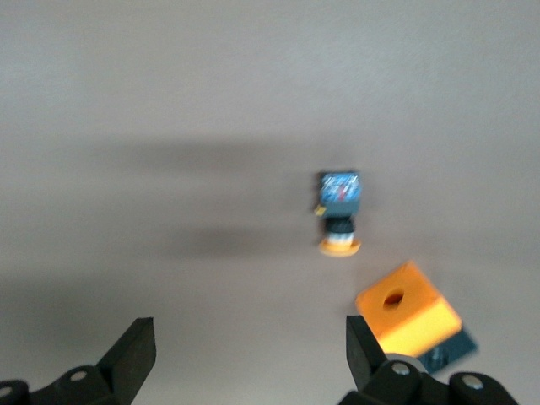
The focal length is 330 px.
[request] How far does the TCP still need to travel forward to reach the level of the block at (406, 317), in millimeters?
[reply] Roughly 112 mm.
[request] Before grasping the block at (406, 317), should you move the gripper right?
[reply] yes
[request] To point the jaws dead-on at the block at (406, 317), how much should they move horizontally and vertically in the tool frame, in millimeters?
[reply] 129 mm to the right / 53 mm down.
